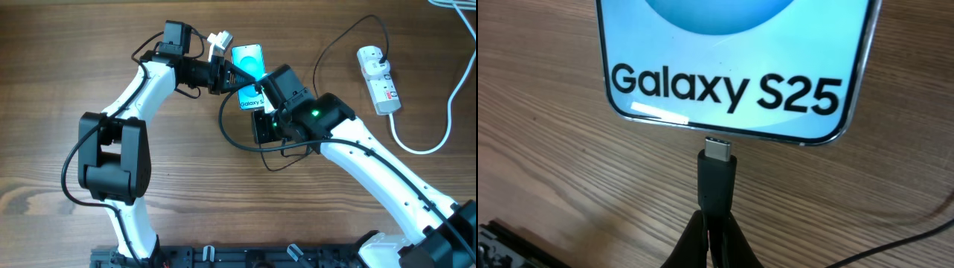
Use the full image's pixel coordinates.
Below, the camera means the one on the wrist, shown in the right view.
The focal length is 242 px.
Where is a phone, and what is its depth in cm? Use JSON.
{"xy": [734, 68], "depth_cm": 6.2}
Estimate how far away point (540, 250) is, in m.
0.374
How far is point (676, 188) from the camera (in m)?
0.287
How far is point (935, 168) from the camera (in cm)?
20.4
